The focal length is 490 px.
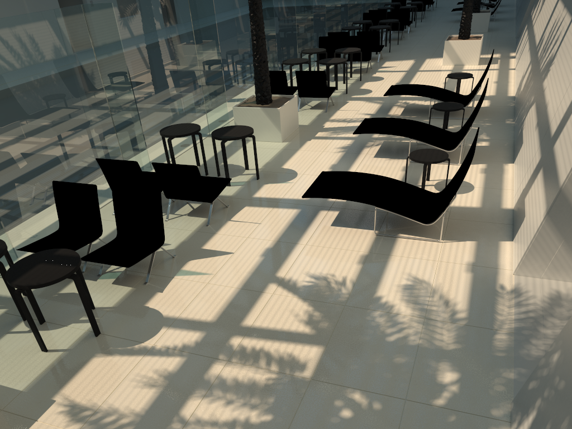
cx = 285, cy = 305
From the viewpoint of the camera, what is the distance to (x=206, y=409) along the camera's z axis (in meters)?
4.09

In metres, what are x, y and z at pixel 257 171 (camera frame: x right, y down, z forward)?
(-0.47, -2.20, 8.05)

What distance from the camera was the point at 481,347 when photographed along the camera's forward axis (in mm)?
4465

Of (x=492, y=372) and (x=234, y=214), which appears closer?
(x=492, y=372)

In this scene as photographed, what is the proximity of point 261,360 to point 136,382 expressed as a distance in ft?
3.77

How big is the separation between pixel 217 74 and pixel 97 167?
3527 mm

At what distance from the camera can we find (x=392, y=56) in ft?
52.2

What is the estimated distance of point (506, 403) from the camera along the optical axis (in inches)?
155

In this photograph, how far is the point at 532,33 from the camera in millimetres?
12181

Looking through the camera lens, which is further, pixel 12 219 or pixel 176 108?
pixel 176 108

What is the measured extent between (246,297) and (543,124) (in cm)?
478

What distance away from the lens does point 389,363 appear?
4383mm

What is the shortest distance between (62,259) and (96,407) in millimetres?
1550

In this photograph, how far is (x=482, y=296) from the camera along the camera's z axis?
509cm

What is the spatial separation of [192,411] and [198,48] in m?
7.86

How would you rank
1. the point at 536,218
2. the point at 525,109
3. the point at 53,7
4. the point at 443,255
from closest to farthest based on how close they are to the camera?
the point at 536,218, the point at 443,255, the point at 525,109, the point at 53,7

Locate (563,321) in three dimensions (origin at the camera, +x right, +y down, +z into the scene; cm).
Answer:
(267, 16, 469)

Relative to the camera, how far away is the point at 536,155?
20.9 ft

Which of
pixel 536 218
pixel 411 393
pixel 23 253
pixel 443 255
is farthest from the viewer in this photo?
pixel 23 253

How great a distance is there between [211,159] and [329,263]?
4378mm

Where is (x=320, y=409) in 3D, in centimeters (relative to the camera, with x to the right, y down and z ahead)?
(29, 86, 400)

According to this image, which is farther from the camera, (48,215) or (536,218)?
(48,215)

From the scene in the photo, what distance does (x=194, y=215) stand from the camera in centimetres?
717
